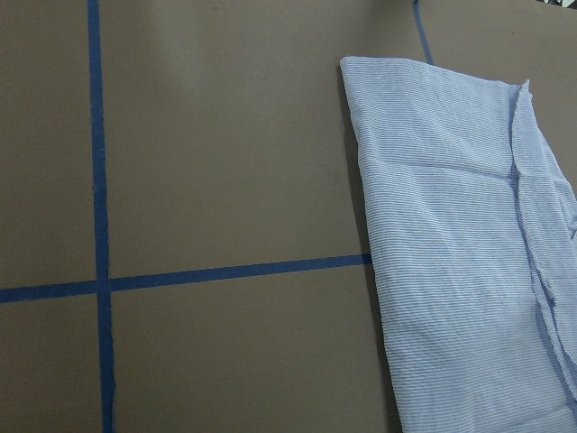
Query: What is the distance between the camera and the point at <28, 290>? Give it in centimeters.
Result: approximately 30.1 centimeters
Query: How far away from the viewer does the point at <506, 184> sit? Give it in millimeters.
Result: approximately 510 millimeters
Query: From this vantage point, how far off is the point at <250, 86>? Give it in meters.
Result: approximately 0.427 meters
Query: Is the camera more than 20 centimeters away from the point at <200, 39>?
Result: yep
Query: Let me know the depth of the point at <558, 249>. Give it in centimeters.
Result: approximately 50.3 centimeters
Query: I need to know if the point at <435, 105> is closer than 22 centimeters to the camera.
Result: nope
